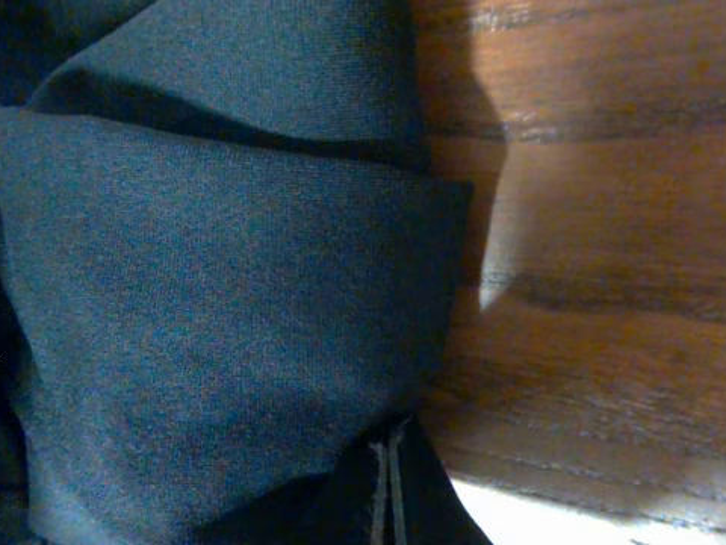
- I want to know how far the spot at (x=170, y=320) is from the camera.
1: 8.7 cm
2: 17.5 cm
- 1: 8.7 cm
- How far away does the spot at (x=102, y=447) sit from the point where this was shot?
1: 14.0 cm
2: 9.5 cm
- 2: 9.5 cm
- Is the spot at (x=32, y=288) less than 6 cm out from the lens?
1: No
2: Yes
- 1: No
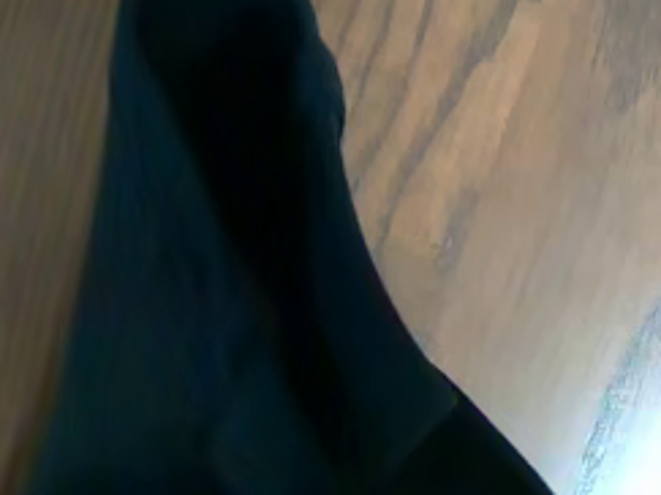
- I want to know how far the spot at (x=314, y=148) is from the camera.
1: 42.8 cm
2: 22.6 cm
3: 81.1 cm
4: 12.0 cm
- 2: 22.6 cm
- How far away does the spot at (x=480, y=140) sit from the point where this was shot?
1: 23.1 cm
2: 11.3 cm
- 1: 23.1 cm
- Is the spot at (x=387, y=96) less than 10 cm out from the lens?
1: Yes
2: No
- 2: No
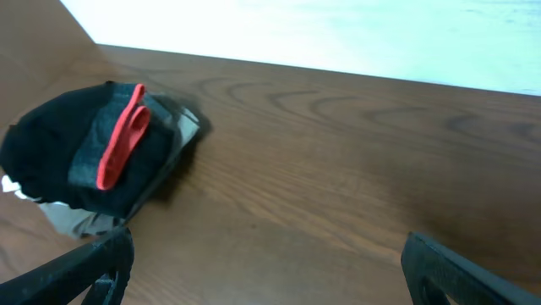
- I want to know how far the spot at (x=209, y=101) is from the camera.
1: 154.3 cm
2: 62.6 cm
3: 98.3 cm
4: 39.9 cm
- 2: 62.6 cm
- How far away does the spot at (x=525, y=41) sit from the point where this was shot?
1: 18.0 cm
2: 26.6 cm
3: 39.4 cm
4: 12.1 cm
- 3: 39.4 cm
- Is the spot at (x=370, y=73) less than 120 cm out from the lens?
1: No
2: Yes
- 2: Yes
